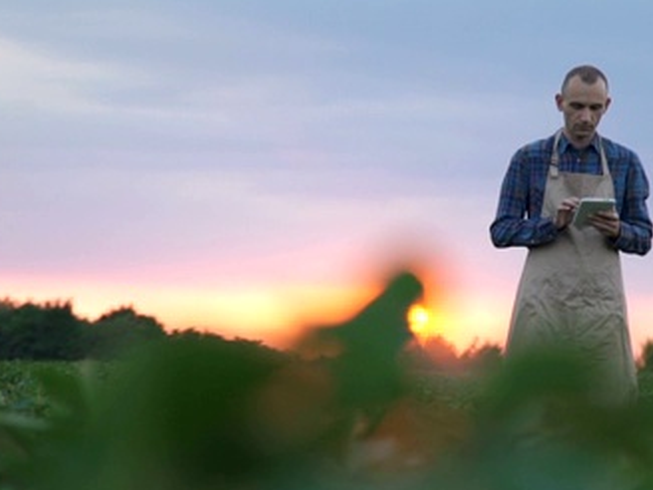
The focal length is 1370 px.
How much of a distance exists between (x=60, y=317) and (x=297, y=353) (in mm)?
32638

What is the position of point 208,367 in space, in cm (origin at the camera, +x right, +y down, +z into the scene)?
(-6, 6, 72)

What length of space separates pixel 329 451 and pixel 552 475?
16 centimetres

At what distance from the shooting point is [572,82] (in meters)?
10.0

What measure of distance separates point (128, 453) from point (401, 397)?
6.9 inches

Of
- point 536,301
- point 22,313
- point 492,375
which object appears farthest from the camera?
point 22,313

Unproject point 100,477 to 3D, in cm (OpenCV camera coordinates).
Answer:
(-12, 12, 72)

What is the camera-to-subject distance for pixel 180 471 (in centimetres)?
77

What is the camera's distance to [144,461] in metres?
0.75

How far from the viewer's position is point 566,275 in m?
9.85

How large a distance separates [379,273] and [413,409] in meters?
0.09

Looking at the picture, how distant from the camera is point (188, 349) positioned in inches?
27.8

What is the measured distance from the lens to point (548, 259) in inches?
390

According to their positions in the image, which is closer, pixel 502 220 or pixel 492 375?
pixel 492 375

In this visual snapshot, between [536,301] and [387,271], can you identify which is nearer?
[387,271]

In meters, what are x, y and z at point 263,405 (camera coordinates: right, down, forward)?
(-0.03, 0.09, 0.76)

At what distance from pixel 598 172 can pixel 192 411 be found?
394 inches

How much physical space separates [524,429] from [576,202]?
876 centimetres

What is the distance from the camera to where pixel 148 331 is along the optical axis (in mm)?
737

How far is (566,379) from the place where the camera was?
0.79 meters

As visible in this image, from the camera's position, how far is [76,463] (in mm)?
720

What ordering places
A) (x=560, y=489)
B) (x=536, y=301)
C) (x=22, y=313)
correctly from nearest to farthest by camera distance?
(x=560, y=489) < (x=536, y=301) < (x=22, y=313)

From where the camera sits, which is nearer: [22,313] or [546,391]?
[546,391]
